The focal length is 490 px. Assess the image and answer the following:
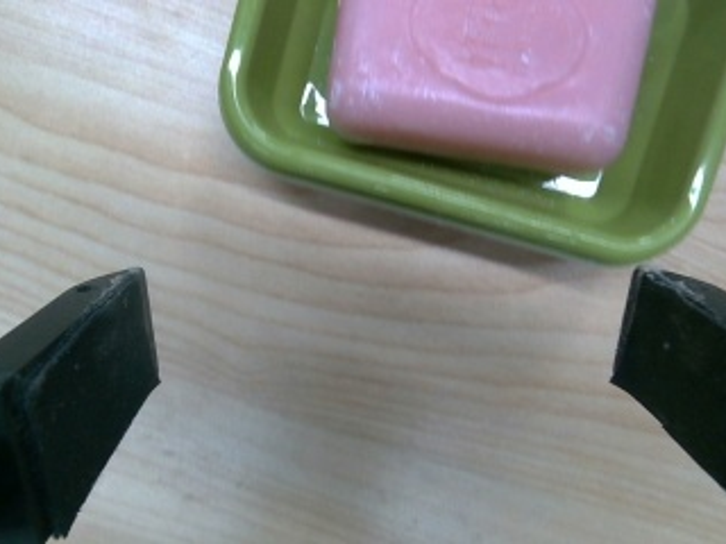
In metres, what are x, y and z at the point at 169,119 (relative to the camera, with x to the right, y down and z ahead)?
(-0.061, -0.048, 0.155)

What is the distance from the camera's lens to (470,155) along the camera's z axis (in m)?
0.125

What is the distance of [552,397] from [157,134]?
0.151m

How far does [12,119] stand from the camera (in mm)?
156

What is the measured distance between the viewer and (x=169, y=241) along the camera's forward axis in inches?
6.22

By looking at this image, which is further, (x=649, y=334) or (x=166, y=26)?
(x=166, y=26)

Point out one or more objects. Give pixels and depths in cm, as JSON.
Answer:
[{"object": "soap bar", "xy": [488, 66], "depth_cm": 11.5}]

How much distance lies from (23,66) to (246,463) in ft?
0.482

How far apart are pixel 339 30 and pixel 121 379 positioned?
0.301ft

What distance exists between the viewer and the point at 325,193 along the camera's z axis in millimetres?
155

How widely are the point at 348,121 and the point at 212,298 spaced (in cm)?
7.5

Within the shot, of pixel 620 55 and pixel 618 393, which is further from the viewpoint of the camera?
pixel 618 393

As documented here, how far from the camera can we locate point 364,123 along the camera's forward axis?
12.0 centimetres

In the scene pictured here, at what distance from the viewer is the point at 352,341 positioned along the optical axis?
159 millimetres

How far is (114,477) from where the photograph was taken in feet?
0.544

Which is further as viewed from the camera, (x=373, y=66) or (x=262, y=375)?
(x=262, y=375)

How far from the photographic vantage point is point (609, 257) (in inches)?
4.98

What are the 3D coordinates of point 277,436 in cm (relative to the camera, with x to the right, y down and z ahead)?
(-2.8, 5.4, 16.3)
